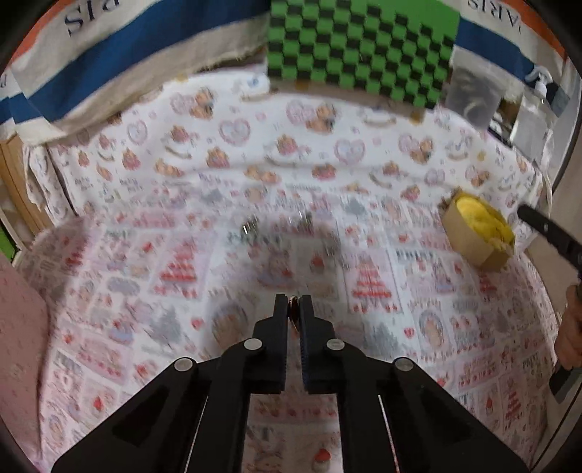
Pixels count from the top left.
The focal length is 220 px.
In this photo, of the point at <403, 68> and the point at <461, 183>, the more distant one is the point at <461, 183>.
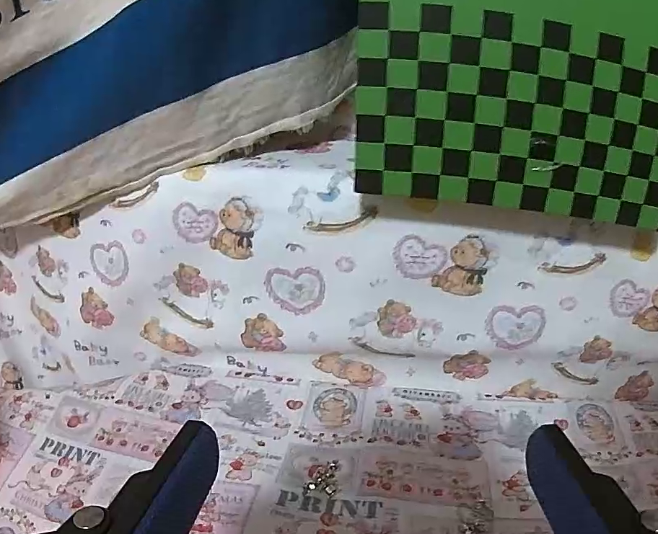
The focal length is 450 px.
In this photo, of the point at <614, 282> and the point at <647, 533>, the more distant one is the point at <614, 282>.
